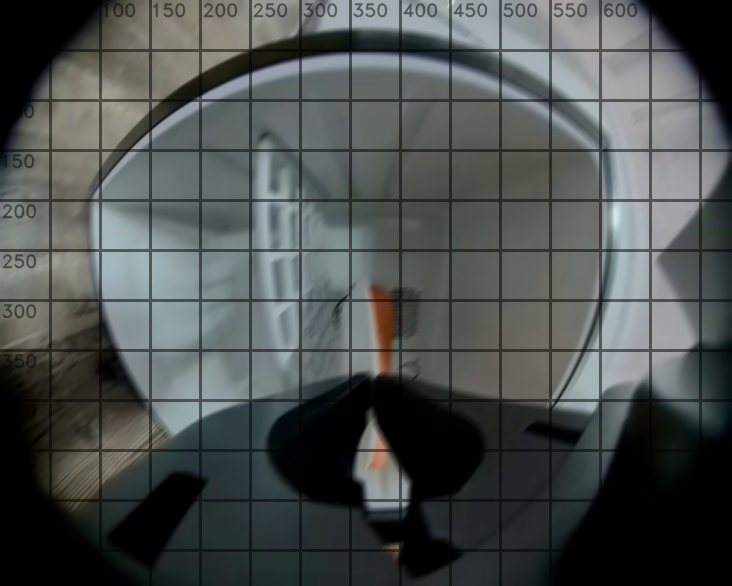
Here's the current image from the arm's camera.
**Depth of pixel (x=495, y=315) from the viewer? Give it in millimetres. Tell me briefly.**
The camera's distance to pixel (x=495, y=315) comes out to 187 millimeters.

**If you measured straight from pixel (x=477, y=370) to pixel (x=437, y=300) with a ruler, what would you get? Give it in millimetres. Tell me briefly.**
The distance of pixel (x=477, y=370) from pixel (x=437, y=300) is about 147 millimeters.

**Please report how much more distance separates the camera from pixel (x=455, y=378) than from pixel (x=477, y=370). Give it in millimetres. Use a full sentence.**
Subtracting the depth of pixel (x=477, y=370) from that of pixel (x=455, y=378) gives 46 millimeters.

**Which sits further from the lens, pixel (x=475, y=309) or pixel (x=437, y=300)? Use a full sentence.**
Out of pixel (x=437, y=300) and pixel (x=475, y=309), the one further from the camera is pixel (x=437, y=300).

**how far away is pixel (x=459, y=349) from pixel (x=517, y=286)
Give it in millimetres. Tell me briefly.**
The 3D distance between pixel (x=517, y=286) and pixel (x=459, y=349) comes to 143 millimeters.

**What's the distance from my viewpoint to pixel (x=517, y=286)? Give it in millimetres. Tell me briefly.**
Pixel (x=517, y=286) sits 156 millimeters from the camera.

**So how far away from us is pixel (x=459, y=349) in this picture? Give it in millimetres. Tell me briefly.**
Pixel (x=459, y=349) sits 256 millimeters from the camera.

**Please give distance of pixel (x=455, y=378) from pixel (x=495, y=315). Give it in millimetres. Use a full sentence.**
The direct distance between pixel (x=455, y=378) and pixel (x=495, y=315) works out to 134 millimeters.

